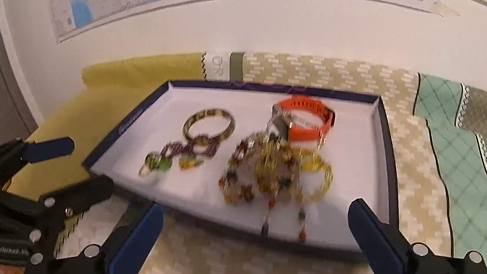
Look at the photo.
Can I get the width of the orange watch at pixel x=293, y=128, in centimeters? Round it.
Roughly 7 cm.
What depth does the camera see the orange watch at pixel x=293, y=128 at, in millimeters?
Roughly 223 mm.
